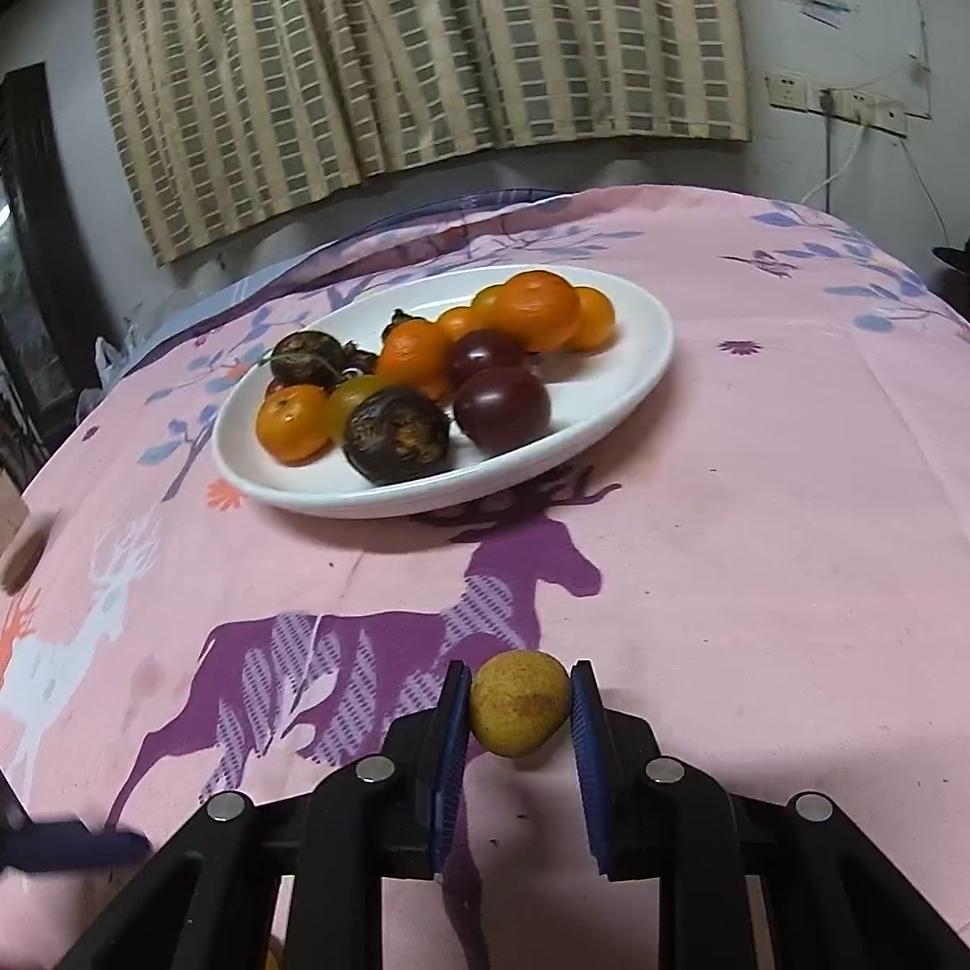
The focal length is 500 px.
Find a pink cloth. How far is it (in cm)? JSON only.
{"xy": [807, 563], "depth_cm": 15.3}
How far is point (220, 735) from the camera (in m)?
0.150
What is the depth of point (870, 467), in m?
0.173
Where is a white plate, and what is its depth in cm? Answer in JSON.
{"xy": [605, 373], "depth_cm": 24.5}
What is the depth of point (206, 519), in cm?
23.0
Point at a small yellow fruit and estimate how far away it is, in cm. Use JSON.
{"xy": [520, 698], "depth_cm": 10.7}
